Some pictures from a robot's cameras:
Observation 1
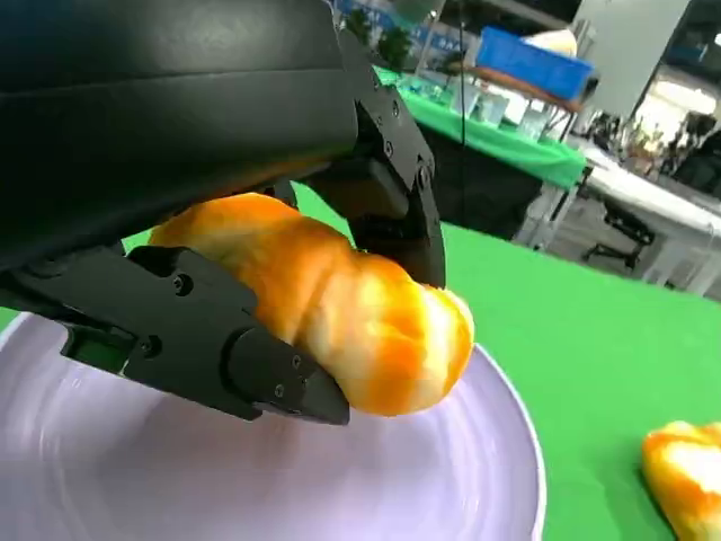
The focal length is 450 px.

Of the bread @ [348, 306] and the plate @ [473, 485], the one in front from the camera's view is the bread.
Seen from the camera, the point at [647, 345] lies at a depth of 36.7 centimeters.
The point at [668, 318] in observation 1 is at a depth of 45.1 centimeters.
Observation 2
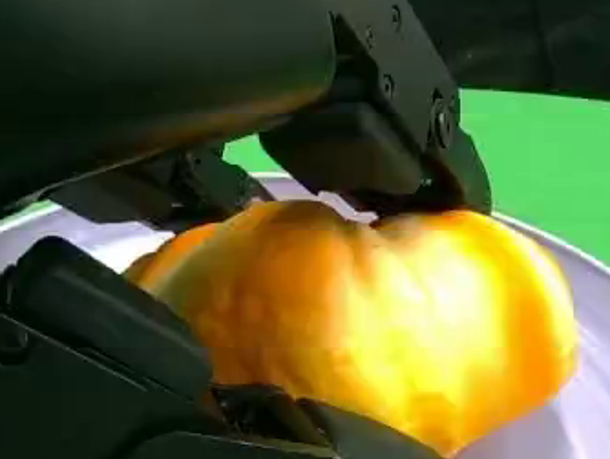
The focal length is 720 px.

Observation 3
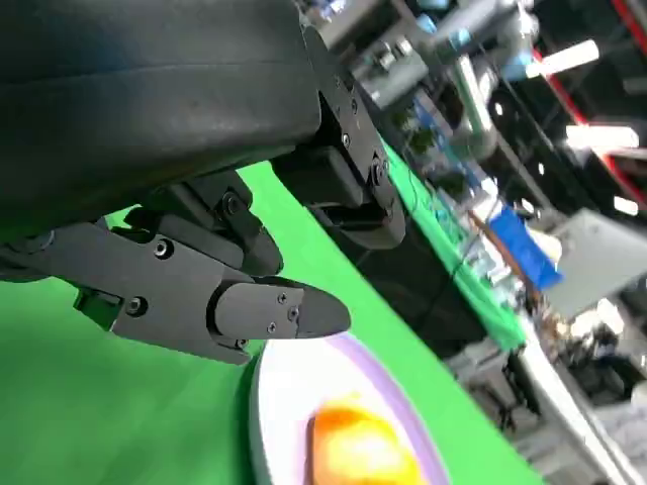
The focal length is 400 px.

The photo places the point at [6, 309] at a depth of 15.3 centimeters.
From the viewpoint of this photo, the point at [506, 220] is 107.4 centimeters away.
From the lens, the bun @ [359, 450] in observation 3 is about 21.5 centimeters away.
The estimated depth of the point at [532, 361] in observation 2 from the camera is 13.5 centimeters.
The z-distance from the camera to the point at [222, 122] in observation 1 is 6.5 centimeters.
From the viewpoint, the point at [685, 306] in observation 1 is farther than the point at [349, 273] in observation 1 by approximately 38.7 centimeters.
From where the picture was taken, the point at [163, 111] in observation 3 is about 6.1 centimeters away.
